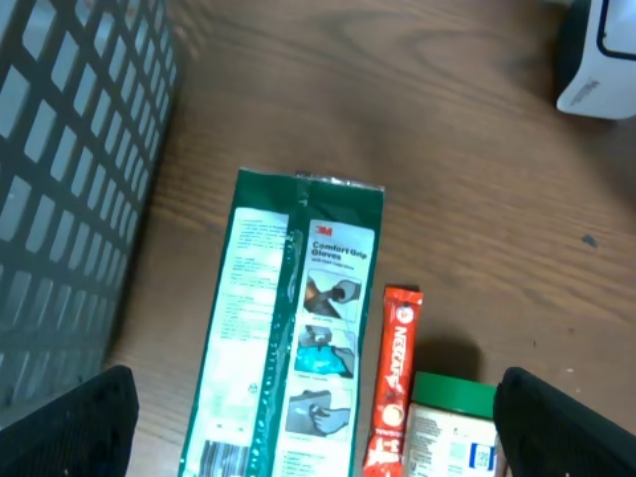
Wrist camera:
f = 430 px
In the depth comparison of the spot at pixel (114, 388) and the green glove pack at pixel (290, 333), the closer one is the spot at pixel (114, 388).
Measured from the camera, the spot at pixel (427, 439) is 30.8 centimeters away.
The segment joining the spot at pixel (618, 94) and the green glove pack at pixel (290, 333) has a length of 38.8 centimeters.
